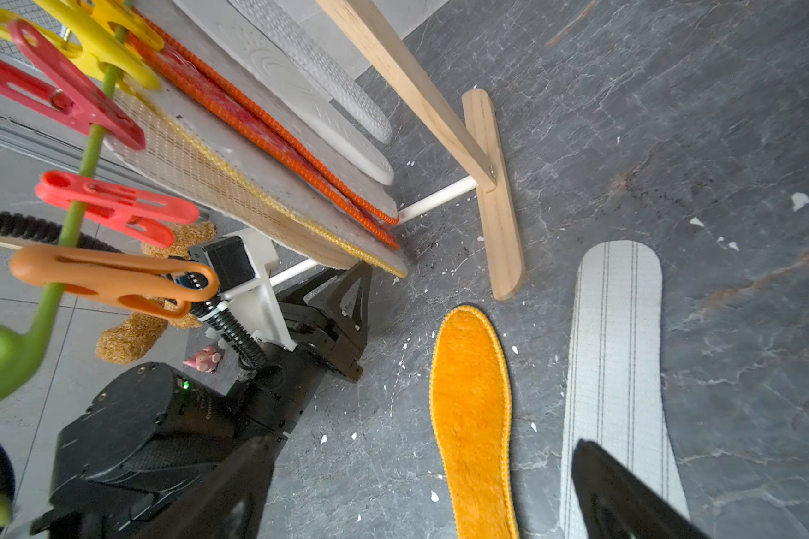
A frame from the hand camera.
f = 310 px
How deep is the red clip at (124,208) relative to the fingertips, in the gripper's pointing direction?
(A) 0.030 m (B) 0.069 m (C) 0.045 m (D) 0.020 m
B
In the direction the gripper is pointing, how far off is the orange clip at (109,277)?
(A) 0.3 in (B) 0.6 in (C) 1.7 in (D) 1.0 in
C
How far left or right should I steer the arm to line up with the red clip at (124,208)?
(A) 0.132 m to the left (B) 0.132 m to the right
A
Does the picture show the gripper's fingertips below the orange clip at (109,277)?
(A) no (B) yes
B
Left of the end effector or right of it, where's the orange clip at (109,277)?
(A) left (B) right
A
